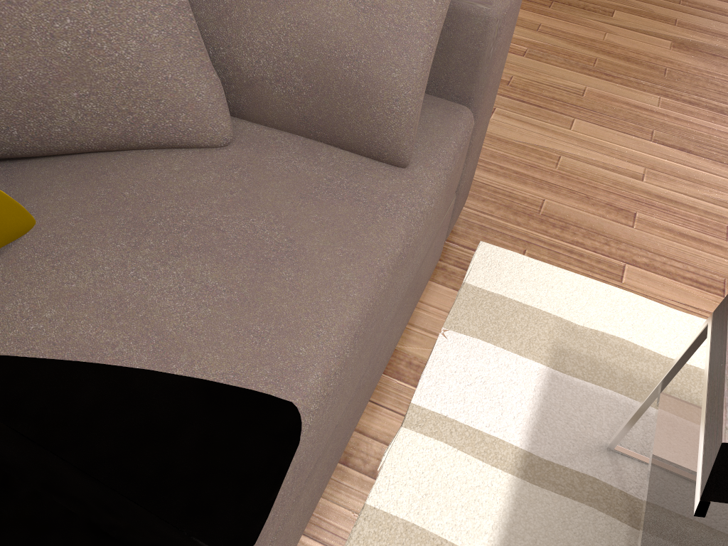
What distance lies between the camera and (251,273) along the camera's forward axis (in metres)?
0.99

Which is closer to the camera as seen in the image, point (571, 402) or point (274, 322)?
point (274, 322)

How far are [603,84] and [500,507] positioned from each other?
6.17ft

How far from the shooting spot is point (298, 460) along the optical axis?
35.4 inches

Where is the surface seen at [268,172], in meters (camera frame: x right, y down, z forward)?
(-0.17, -0.18, 1.14)

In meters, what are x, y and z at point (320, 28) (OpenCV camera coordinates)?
(-0.07, -0.43, 1.10)

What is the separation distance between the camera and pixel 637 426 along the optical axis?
1508 mm

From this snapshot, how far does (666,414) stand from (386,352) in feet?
1.89

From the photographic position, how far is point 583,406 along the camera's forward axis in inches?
60.3

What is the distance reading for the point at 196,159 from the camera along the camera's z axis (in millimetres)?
1134

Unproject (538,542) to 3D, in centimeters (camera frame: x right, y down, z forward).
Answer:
(36, 56, 131)

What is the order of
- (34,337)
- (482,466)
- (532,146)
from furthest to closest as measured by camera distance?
1. (532,146)
2. (482,466)
3. (34,337)

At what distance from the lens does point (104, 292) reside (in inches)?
37.0

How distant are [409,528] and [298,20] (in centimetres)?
101

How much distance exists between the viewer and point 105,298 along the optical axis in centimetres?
93

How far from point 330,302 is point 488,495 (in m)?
0.66

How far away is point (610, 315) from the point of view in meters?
1.73

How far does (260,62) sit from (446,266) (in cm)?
88

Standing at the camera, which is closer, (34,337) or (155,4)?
(34,337)

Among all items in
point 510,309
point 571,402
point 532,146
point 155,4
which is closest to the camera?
point 155,4

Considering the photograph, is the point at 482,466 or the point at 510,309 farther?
the point at 510,309

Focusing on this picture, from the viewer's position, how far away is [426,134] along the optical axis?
4.27 feet

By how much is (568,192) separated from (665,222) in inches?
12.5
